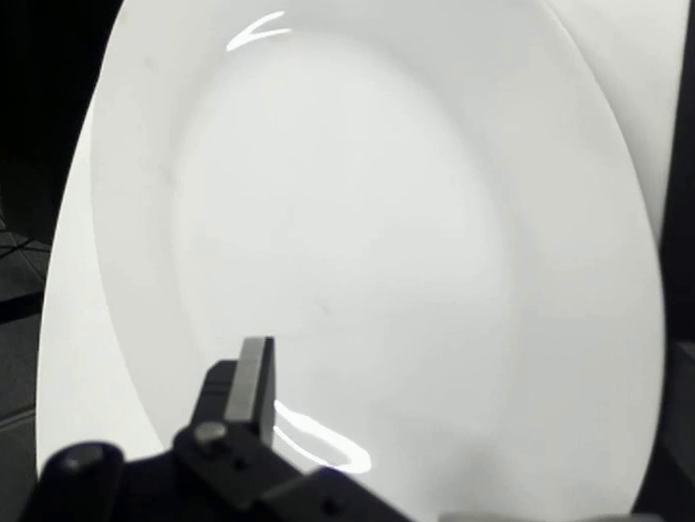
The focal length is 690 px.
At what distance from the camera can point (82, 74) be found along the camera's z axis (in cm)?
102.5

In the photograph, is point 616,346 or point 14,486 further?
point 14,486

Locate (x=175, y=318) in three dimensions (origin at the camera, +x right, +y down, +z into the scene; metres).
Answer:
(-0.075, 0.025, 0.300)

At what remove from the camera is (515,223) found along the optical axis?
0.178m

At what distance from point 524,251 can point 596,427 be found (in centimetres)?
4.6

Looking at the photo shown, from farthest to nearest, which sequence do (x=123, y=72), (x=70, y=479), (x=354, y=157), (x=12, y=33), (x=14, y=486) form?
(x=14, y=486) > (x=12, y=33) > (x=123, y=72) > (x=354, y=157) > (x=70, y=479)

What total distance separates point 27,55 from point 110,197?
80.4cm

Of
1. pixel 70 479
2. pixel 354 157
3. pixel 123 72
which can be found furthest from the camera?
pixel 123 72

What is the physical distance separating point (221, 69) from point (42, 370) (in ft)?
0.937

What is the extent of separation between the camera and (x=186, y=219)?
0.284 metres

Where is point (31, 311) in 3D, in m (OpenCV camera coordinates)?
(-0.457, 0.072, 0.985)

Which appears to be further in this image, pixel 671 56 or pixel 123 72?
pixel 123 72

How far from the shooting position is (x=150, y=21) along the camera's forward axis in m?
0.269

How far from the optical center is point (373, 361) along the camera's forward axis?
0.228 m

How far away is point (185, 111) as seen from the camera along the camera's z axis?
27.0cm

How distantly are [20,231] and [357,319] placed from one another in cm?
104.5

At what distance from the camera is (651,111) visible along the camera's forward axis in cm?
15.9

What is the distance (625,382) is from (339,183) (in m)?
0.105

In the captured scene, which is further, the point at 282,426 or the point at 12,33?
the point at 12,33

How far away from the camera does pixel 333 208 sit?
0.742 ft

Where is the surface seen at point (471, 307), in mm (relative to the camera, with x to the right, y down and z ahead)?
(35, 13, 196)

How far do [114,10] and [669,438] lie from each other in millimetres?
1065

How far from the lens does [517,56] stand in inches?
6.39
